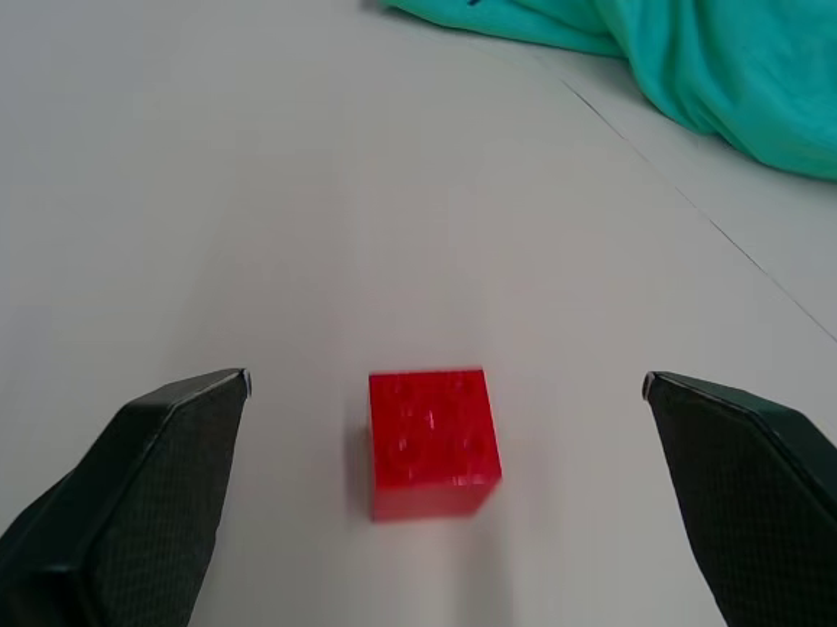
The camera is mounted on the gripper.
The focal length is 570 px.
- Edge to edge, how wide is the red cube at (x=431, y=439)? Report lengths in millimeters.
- 30 millimeters
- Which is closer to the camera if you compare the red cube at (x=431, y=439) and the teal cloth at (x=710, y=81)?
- the red cube
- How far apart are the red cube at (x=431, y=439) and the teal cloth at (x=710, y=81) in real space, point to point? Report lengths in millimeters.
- 256 millimeters
